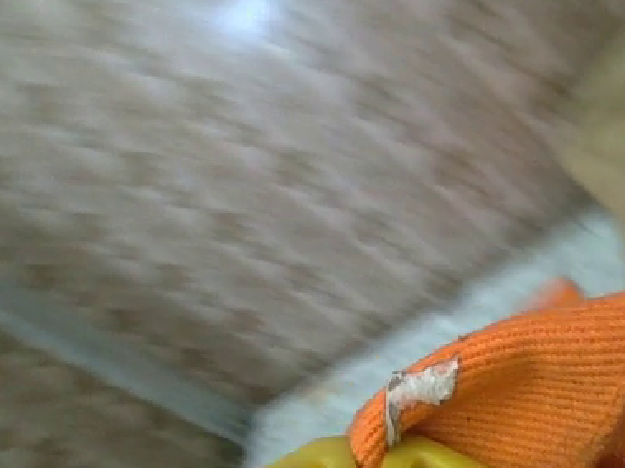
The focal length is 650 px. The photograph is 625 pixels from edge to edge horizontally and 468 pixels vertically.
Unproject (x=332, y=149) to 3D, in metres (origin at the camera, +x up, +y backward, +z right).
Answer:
(0.102, -0.774, 0.025)

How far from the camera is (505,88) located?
69.2 cm

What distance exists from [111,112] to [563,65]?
517 millimetres

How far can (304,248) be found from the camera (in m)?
0.889

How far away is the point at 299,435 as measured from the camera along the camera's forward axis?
1.009 meters

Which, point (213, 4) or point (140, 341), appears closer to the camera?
point (213, 4)

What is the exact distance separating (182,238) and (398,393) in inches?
33.07

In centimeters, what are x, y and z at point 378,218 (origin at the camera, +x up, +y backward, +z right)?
(2.1, -83.9, 8.7)

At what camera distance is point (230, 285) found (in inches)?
37.75

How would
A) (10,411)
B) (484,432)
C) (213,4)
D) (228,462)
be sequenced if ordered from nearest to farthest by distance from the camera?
(484,432) → (213,4) → (10,411) → (228,462)

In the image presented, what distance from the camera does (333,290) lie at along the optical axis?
0.942 m

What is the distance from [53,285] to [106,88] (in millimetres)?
381

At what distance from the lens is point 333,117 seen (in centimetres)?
74.5

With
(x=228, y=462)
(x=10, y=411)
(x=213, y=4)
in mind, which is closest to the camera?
(x=213, y=4)

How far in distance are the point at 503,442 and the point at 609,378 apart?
0.017 m

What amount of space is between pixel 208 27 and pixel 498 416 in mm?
661

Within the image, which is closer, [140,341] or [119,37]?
[119,37]

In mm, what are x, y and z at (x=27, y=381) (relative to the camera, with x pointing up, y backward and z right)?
(-219, -986, -423)

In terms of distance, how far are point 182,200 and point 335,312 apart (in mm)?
286

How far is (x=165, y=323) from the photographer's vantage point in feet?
3.395

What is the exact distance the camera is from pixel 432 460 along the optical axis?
8.1 centimetres

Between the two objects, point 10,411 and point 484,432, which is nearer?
point 484,432

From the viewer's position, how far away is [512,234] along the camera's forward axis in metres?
0.831
